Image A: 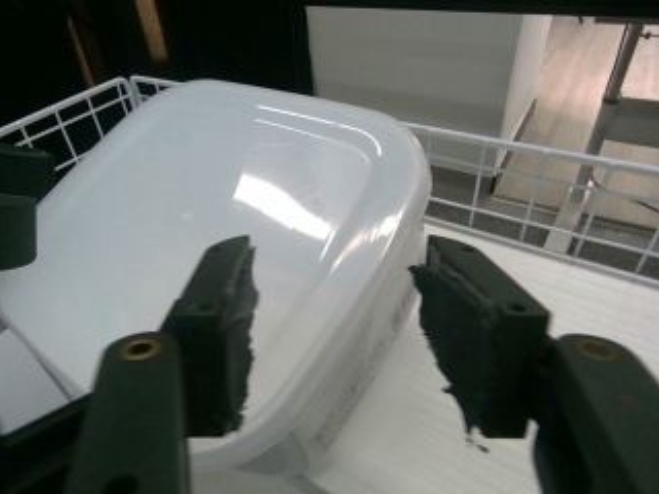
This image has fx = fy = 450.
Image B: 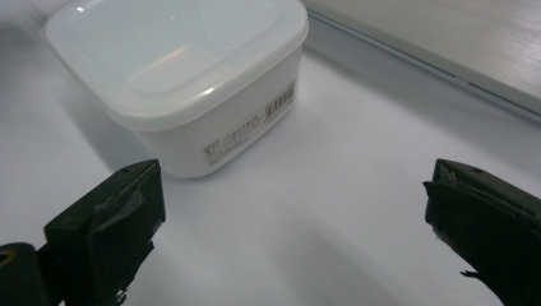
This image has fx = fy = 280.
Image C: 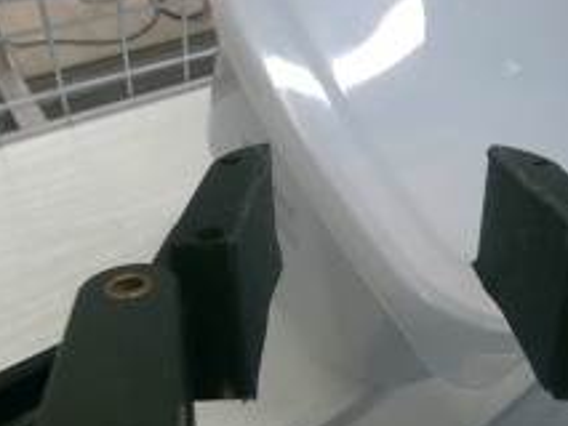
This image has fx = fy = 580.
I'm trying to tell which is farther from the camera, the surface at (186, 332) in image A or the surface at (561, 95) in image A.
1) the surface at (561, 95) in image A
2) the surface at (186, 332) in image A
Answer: 1) the surface at (561, 95) in image A
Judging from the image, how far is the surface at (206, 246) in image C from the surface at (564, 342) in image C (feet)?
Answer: 0.2 feet.
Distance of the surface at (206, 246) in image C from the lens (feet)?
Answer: 0.3 feet.
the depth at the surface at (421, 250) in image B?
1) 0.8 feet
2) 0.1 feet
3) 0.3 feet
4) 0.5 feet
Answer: 4) 0.5 feet
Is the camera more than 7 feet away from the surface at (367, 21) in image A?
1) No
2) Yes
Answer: 1) No
